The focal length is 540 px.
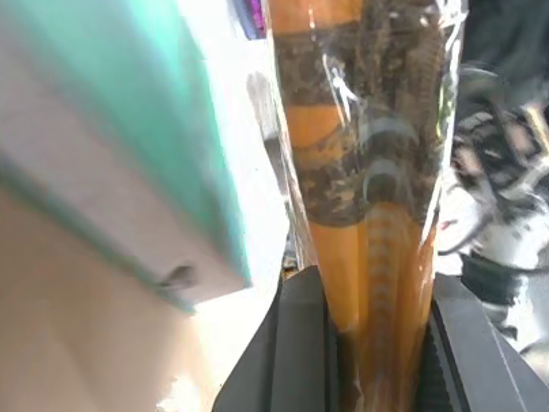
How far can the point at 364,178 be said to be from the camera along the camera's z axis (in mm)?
65

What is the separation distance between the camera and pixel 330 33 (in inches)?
2.52

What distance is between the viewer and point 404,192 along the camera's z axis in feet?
0.214

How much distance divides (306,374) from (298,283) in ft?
0.058

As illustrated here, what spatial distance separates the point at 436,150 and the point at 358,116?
0.42 inches

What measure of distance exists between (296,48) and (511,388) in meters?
0.048

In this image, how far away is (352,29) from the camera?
0.208 ft

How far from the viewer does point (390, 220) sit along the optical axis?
0.066m

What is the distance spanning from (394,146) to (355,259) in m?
0.015

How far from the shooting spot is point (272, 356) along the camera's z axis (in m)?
0.067

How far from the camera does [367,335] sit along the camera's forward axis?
0.231 feet

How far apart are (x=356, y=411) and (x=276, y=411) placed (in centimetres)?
1.8

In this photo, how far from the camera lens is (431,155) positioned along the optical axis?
65 millimetres

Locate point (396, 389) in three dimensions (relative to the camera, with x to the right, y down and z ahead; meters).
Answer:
(0.017, 0.026, 0.072)

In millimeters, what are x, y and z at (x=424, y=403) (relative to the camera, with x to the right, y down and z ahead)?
(20, 26, 69)

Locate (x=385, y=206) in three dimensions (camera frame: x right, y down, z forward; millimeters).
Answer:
(14, 0, 66)

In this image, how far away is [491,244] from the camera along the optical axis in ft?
1.290
